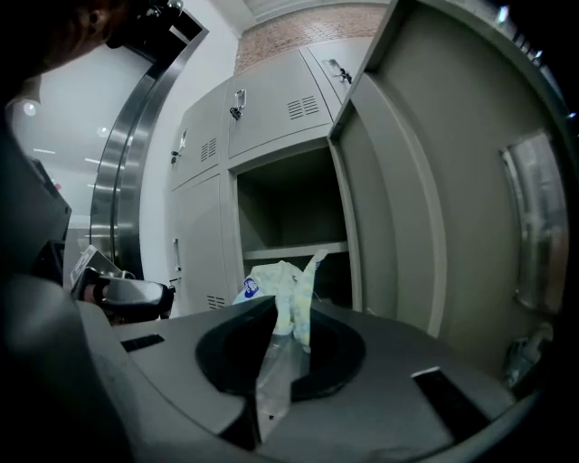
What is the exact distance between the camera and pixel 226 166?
31.8cm

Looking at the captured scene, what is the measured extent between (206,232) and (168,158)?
1.536ft

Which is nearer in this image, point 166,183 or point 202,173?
point 202,173

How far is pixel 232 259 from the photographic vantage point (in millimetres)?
301

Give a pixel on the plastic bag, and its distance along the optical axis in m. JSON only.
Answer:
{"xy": [272, 276], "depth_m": 0.134}

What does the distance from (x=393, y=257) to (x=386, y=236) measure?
2.6 cm

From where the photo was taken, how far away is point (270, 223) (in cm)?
58.1

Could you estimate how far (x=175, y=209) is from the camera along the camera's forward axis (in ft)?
1.296

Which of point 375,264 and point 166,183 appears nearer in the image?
point 375,264

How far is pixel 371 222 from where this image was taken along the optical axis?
0.582 feet

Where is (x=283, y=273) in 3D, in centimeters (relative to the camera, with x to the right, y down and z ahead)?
(-0.4, 4.3, 13.0)

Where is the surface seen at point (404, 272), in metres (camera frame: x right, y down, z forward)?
(0.119, 0.044, 0.111)

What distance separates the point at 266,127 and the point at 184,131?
448 millimetres

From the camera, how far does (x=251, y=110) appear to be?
30.2 centimetres

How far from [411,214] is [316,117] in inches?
10.98

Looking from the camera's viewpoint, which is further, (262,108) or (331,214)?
(331,214)

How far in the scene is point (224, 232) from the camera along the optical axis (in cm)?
31.0

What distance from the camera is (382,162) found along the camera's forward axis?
0.123 meters
